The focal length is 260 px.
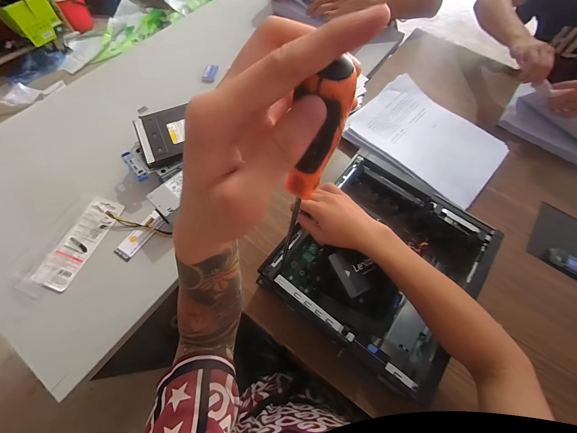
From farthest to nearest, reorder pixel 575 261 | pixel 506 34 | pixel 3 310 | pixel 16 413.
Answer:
pixel 16 413, pixel 506 34, pixel 575 261, pixel 3 310

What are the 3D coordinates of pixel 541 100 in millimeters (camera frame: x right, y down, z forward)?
(673, -308, 704)

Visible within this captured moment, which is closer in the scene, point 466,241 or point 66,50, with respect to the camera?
point 466,241

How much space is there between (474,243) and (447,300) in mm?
182

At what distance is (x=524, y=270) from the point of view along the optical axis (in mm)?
544

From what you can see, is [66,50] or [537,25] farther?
[66,50]

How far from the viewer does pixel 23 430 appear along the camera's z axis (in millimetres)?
1042

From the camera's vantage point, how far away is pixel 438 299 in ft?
1.17

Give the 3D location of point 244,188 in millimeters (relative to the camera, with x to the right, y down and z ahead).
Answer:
(-20, -13, 123)

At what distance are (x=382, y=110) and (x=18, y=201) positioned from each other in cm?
85.1

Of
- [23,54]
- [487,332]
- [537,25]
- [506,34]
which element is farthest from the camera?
[23,54]

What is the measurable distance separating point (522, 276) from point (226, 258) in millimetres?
621

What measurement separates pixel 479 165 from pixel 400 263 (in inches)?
15.29

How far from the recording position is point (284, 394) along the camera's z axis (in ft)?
1.65

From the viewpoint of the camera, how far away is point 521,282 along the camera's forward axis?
0.53 metres

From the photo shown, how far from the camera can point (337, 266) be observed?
396 mm

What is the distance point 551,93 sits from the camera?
66.7 cm

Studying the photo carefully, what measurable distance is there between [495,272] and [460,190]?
180 millimetres

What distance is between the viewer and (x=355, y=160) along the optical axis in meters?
0.51

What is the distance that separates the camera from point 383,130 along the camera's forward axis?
61.5cm

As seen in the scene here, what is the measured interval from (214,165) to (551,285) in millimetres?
712

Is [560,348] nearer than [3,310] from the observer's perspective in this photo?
No

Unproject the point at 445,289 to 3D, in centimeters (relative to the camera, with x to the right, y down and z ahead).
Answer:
(21.0, 9.8, 35.5)
